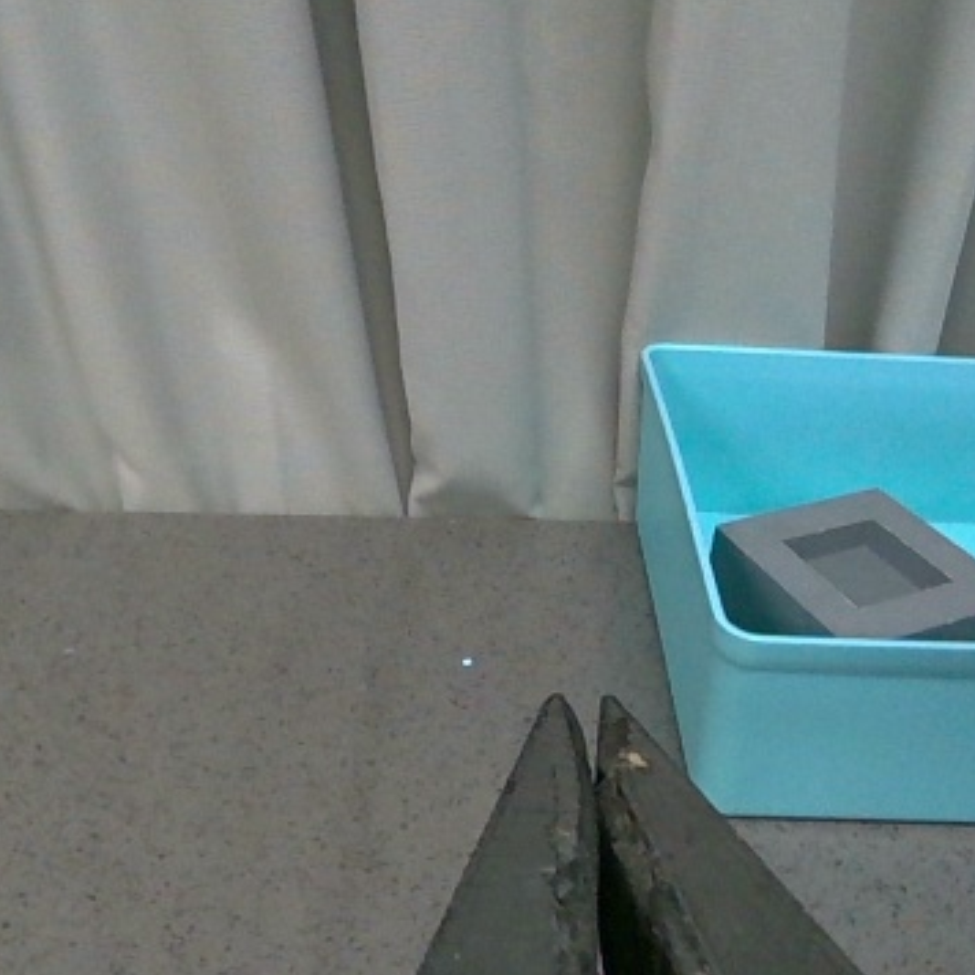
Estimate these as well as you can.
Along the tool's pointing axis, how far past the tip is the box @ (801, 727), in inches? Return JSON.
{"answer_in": 9.2}
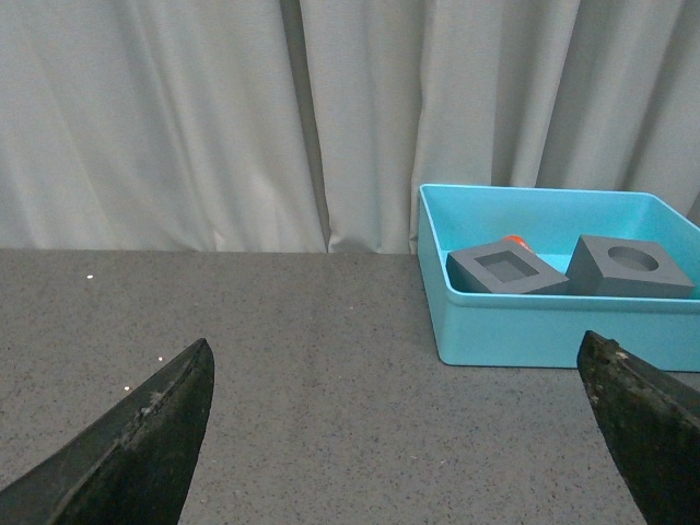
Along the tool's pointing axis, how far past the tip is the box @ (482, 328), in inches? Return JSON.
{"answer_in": 9.9}
